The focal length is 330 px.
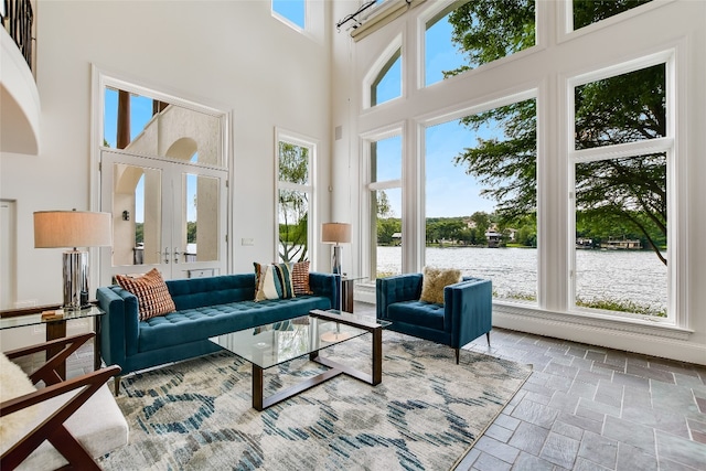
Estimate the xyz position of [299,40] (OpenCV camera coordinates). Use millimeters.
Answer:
(-963, -3514, 5887)

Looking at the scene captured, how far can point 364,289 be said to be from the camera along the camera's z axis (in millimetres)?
5926

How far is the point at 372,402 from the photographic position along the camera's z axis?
2297 millimetres

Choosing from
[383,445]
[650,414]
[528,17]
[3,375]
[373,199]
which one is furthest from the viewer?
[373,199]

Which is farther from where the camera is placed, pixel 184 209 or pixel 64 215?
pixel 184 209

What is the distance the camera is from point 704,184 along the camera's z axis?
3041 mm

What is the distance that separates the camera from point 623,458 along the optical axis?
176cm

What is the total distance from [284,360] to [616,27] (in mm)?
4647

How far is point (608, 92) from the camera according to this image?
3664 mm

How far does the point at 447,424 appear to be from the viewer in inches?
80.7

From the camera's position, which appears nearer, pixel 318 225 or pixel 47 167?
pixel 47 167

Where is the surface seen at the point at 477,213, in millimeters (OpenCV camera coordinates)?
(1780, -316, 4691)

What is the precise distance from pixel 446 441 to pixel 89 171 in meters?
4.34

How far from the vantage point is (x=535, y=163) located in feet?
13.6

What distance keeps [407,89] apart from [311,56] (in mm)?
2111

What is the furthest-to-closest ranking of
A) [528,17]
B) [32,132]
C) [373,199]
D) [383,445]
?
[373,199] > [528,17] > [32,132] > [383,445]

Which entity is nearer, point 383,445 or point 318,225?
point 383,445

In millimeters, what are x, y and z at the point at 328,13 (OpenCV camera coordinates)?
(-487, -4351, 6418)

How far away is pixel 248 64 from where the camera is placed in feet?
16.9

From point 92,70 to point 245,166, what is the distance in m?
2.05

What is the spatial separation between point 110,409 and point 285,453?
87 cm

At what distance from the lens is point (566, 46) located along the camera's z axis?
12.4 feet

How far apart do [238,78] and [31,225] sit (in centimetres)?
325
